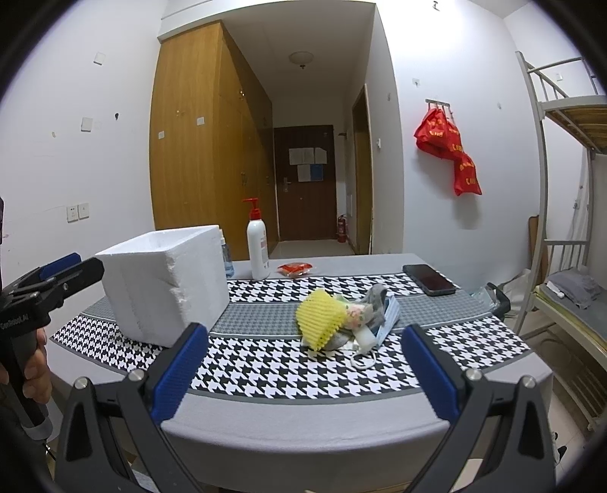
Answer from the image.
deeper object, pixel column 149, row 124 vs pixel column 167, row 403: pixel column 149, row 124
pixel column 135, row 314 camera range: 0.29 m
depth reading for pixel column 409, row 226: 1.41 m
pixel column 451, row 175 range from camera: 1.28 m
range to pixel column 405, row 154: 1.27 m
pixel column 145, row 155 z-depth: 1.37 m
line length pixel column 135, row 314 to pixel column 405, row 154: 1.53 m
